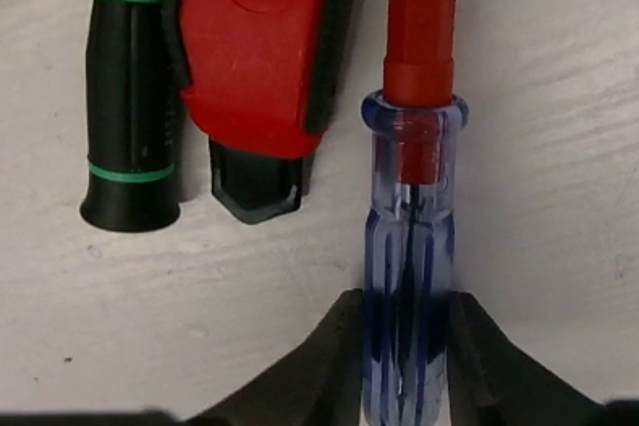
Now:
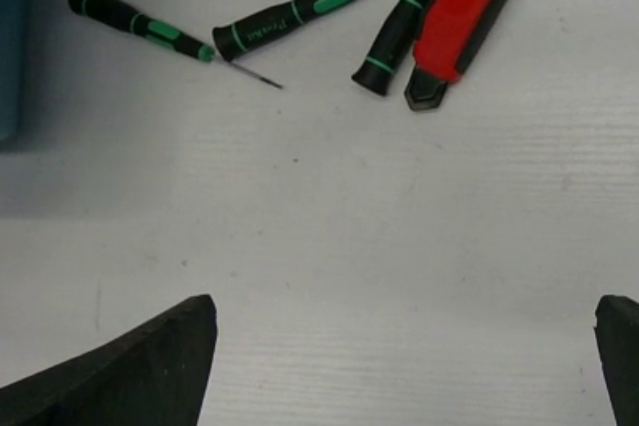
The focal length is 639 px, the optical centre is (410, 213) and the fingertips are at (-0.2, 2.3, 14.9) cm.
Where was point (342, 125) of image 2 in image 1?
[123, 277]
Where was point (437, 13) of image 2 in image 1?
[208, 18]
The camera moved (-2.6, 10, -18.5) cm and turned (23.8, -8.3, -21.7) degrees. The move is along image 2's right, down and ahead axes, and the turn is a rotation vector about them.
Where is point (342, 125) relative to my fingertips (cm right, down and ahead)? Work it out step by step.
Same point in image 1: (123, 277)
Lens distortion: small
Without the rotation = (123, 277) rotated by (-23.8, 8.3, 21.7) degrees = (151, 449)
Shift in y = 449 - 125 = 324 px
Pixels from centre = 449 - 213 = 236 px
Depth = (focal length * move down - pixels from centre * move ahead) / shift = (639 * 10 - 236 * (-18.5)) / 324 = (6390 - (-4366)) / 324 = 10756 / 324 = 33.2 cm
Right of the camera = (x - centre x) * depth / focal length = (342 - 410) * 33.2 / 639 = -3.5 cm
Down from the camera = (y - centre y) * depth / focal length = (125 - 213) * 33.2 / 639 = -4.6 cm
Offset = (right, down, depth) - fingertips = (-3.5, -4.6, 33.2) - (-0.2, 2.3, 14.9) = (-3.3, -6.9, 18.3) cm
Between the fingers? no
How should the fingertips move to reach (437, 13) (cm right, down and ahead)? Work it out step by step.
Same point in image 1: (208, 18)
Lens distortion: small
Without the rotation = (208, 18) rotated by (-23.8, 8.3, 21.7) degrees = (344, 247)
Shift in y = 247 - 13 = 234 px
Pixels from centre = 247 - 213 = 34 px
Depth = (focal length * move down - pixels from centre * move ahead) / shift = (639 * 10 - 34 * (-18.5)) / 234 = (6390 - (-629)) / 234 = 7019 / 234 = 30.0 cm
Right of the camera = (x - centre x) * depth / focal length = (437 - 410) * 30.0 / 639 = 1.3 cm
Down from the camera = (y - centre y) * depth / focal length = (13 - 213) * 30.0 / 639 = -9.4 cm
Offset = (right, down, depth) - fingertips = (1.3, -9.4, 30.0) - (-0.2, 2.3, 14.9) = (1.5, -11.7, 15.1) cm
Between the fingers? no
